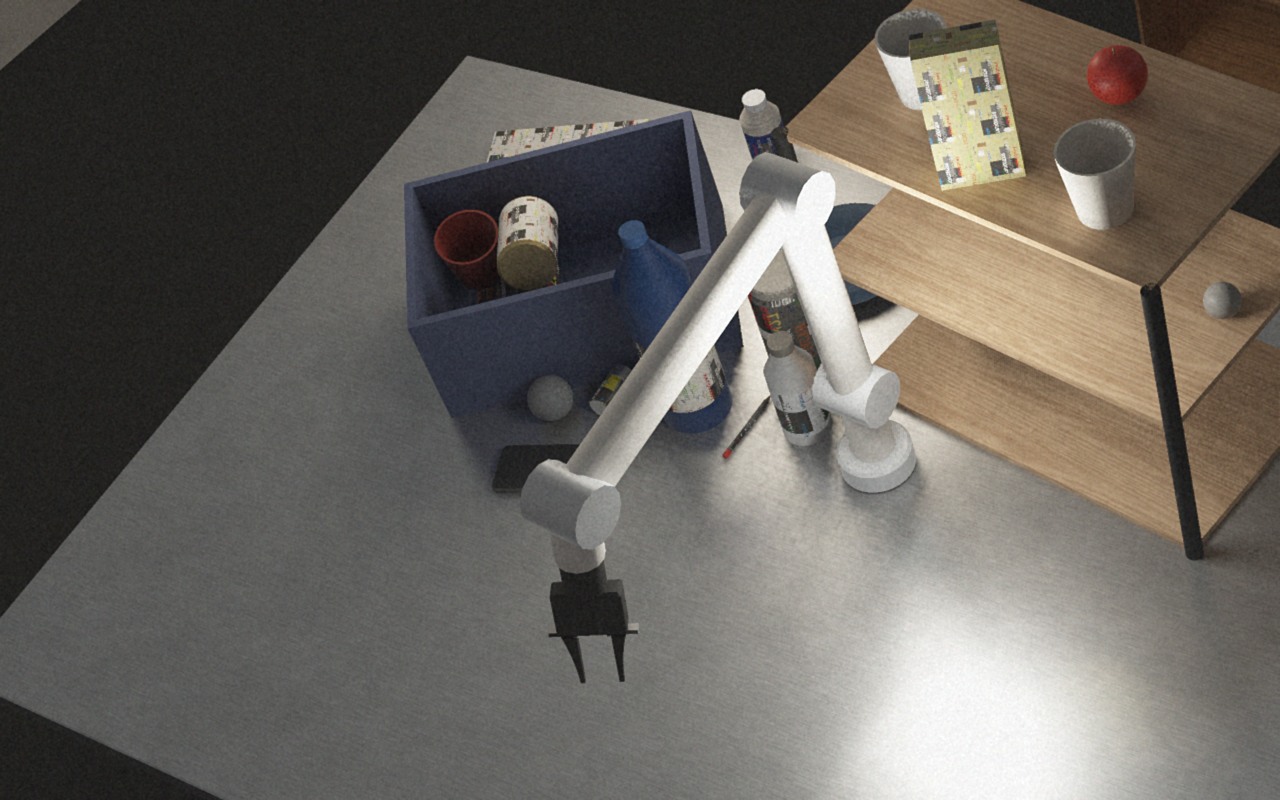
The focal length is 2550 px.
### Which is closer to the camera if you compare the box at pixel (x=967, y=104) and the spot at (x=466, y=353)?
It's the box at pixel (x=967, y=104).

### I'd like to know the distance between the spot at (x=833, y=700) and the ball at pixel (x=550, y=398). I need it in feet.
That's roughly 1.9 ft.

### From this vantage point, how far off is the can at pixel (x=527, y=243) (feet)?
Estimated at 10.2 ft.

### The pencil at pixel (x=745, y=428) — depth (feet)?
Depth: 10.0 ft.

